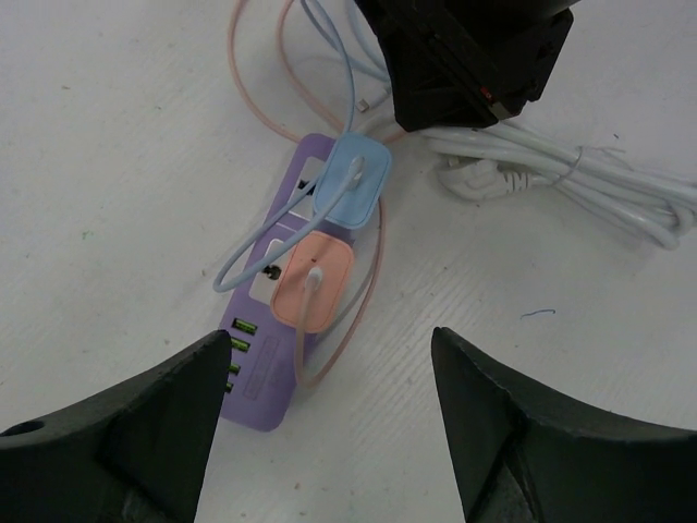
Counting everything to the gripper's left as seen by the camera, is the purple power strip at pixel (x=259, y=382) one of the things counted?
yes
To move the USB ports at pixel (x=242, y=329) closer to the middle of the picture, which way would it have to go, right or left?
right
